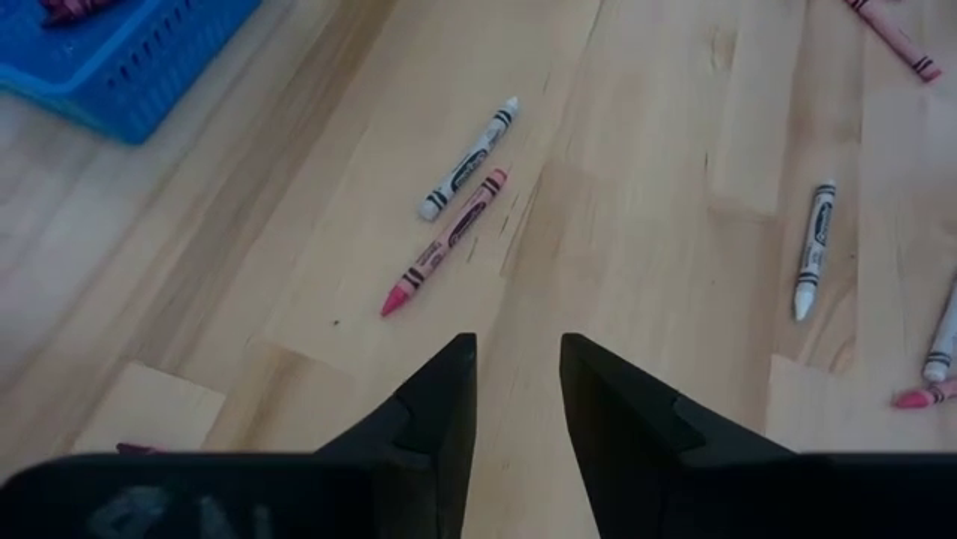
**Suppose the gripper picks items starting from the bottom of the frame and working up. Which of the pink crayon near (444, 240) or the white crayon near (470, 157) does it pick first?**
The pink crayon.

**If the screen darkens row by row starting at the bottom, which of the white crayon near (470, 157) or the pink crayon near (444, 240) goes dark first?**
The pink crayon.

